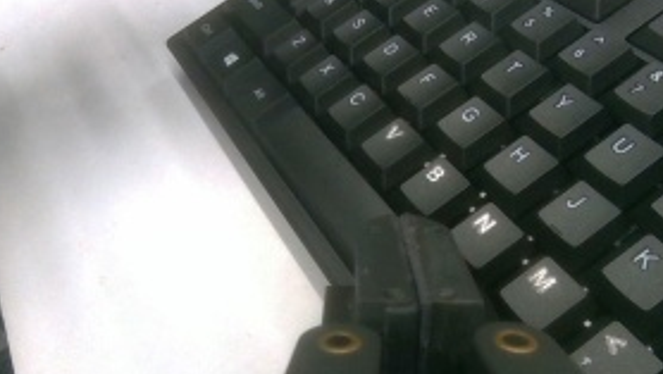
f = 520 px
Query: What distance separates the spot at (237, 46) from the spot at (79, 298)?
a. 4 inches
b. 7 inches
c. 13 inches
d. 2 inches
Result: a. 4 inches
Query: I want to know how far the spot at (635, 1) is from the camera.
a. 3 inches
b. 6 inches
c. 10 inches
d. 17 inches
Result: b. 6 inches
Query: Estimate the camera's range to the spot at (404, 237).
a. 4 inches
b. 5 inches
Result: a. 4 inches
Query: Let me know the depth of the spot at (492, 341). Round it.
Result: 3 inches
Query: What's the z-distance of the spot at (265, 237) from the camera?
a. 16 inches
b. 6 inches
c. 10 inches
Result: b. 6 inches
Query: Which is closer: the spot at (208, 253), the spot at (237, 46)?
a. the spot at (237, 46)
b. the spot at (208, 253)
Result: b. the spot at (208, 253)
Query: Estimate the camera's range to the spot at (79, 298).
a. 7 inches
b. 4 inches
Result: a. 7 inches
